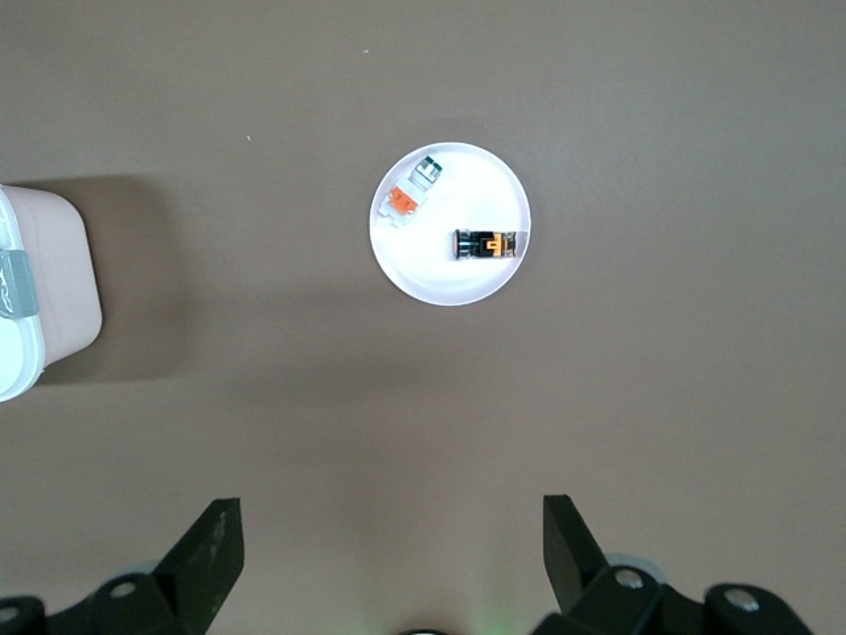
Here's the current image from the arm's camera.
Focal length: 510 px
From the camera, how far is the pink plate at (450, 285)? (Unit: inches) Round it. 24 in
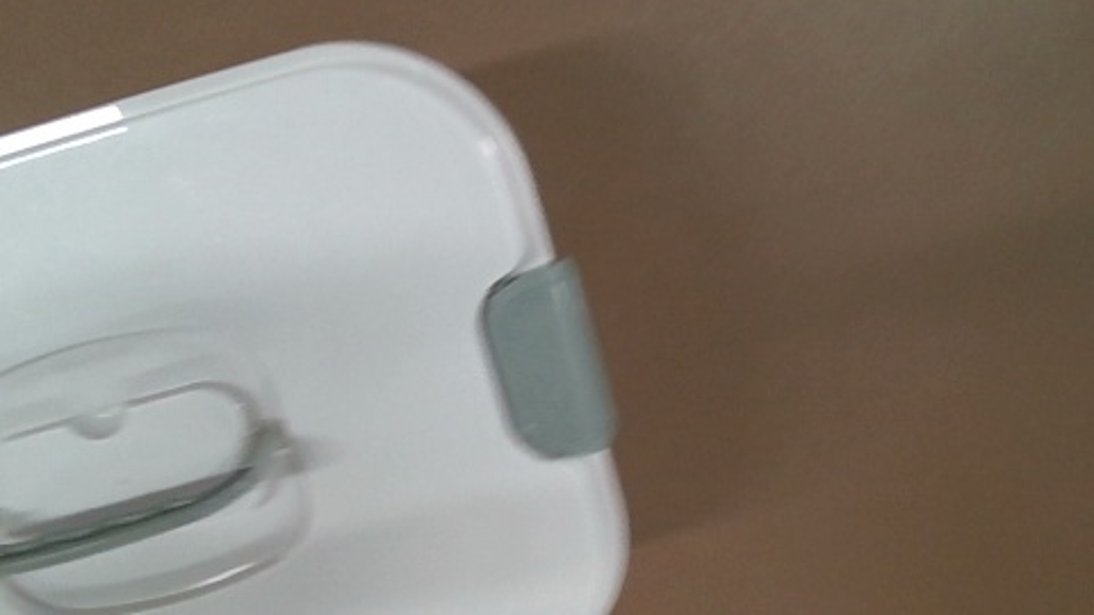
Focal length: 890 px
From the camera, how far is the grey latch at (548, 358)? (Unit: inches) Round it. 12 in
